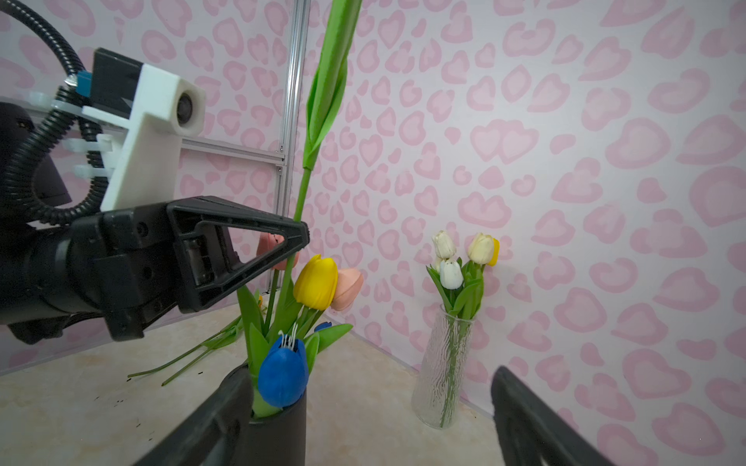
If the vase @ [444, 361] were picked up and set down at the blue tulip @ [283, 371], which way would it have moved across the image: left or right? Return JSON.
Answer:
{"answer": "left"}
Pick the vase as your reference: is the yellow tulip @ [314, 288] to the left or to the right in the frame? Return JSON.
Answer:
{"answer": "left"}
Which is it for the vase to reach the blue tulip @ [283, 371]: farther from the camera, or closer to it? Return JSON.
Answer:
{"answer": "closer"}
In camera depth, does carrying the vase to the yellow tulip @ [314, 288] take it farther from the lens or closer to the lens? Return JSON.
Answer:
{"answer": "closer"}
